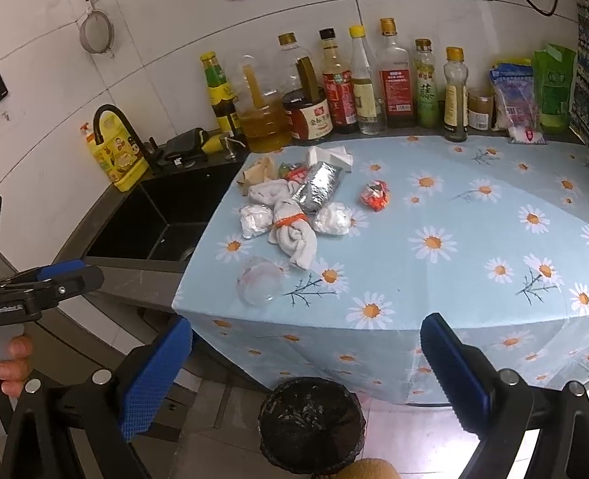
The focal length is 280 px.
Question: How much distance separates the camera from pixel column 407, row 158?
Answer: About 494 millimetres.

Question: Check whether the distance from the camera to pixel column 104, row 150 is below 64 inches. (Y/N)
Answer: Y.

